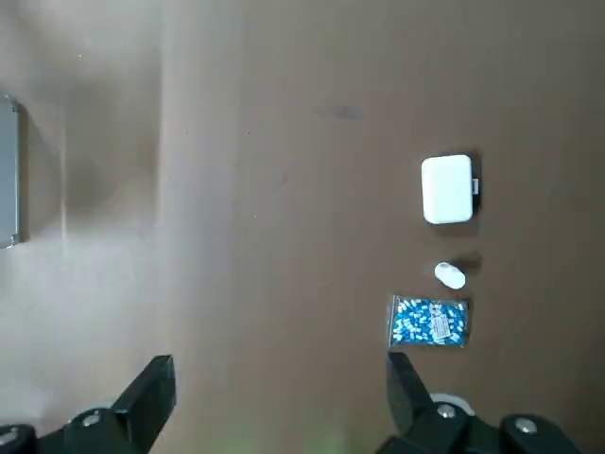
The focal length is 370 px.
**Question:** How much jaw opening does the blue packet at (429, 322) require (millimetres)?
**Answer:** 86 mm.

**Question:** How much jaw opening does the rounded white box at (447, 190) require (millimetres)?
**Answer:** 78 mm.

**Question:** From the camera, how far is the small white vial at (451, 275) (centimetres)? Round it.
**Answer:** 60 cm.

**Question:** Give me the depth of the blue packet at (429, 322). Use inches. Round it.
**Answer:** 25 in.

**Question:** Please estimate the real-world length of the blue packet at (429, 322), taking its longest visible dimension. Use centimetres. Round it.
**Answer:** 14 cm.

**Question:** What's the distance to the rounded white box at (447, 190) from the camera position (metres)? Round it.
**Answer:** 0.59 m.

